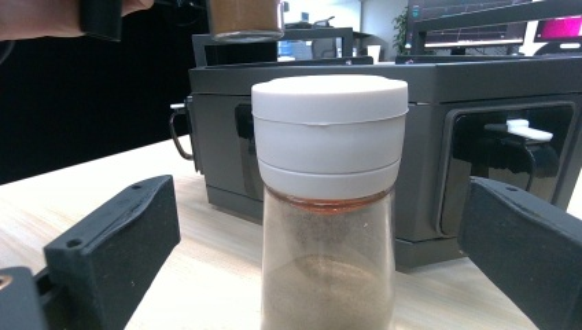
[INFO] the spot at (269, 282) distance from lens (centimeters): 12
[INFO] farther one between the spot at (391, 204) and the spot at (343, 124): spot at (391, 204)
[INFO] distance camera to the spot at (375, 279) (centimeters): 11
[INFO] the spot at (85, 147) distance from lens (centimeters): 126
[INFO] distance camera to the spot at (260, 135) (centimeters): 10
